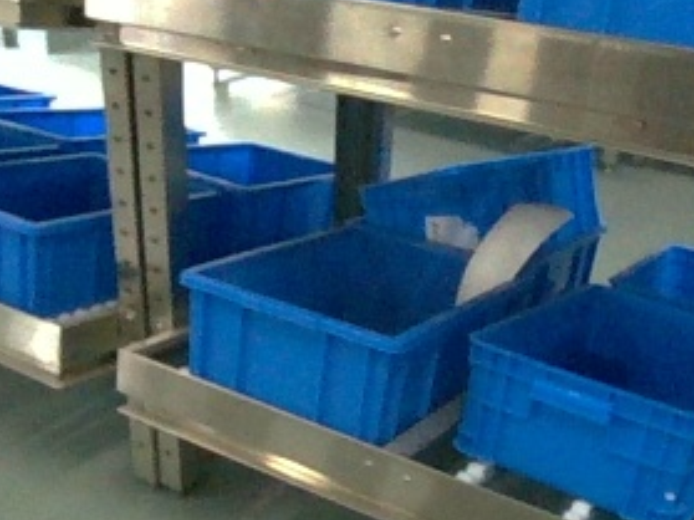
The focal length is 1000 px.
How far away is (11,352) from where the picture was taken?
1.612 meters

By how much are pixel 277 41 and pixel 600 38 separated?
370 millimetres

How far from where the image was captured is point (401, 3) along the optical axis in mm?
1047

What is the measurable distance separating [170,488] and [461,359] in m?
0.667

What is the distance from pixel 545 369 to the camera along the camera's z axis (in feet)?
3.983

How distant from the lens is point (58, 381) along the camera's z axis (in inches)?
61.78

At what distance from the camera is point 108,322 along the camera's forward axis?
163.5 centimetres

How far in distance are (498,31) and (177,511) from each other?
1.100 m

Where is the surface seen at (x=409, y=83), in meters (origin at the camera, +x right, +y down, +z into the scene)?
(0.063, -0.179, 1.060)

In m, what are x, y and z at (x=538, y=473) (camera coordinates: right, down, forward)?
(0.244, 0.273, 1.252)

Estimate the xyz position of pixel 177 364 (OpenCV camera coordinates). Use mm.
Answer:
(-264, 164, 1549)

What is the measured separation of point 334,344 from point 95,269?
574 mm

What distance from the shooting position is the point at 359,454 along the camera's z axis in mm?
1276

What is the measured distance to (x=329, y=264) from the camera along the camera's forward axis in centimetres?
170.1

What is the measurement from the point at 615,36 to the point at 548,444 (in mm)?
521

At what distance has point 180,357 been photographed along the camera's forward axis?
5.115 feet

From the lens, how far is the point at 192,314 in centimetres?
141.3
